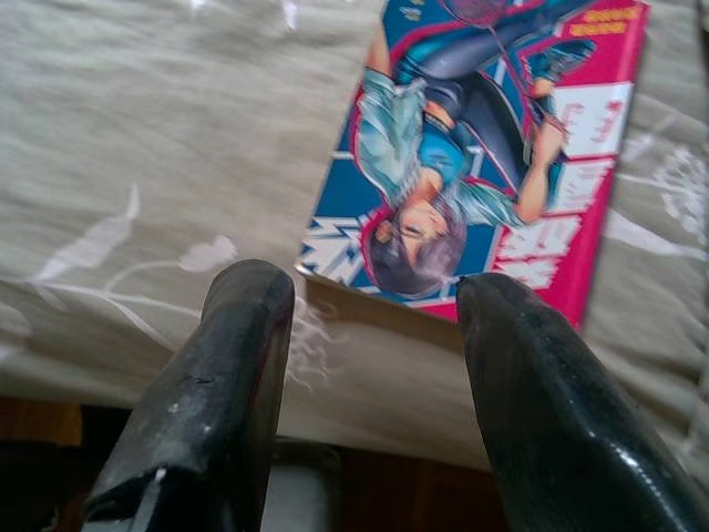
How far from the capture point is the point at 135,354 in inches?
9.48

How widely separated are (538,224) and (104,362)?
0.808 ft

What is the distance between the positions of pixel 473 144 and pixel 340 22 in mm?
105

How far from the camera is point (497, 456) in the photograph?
79mm

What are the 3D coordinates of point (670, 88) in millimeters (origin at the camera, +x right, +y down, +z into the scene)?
(175, -94, 236)

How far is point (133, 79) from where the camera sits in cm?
24.6

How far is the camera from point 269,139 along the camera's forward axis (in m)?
0.239

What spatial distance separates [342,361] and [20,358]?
0.184m

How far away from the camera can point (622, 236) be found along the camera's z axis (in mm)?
226

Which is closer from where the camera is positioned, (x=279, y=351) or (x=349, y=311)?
(x=279, y=351)

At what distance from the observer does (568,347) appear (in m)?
0.066

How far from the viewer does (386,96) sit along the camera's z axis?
0.236 metres

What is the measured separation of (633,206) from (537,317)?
19.8 cm

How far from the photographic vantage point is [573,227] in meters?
0.219

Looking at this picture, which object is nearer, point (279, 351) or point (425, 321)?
point (279, 351)

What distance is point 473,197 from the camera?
224 millimetres

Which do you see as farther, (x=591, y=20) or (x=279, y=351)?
(x=591, y=20)

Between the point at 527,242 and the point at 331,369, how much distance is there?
120mm

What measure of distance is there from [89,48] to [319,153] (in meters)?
0.146

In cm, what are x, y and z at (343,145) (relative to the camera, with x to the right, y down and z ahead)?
(-0.3, -6.1, 23.2)

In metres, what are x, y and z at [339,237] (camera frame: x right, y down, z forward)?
(-0.005, -0.012, 0.224)
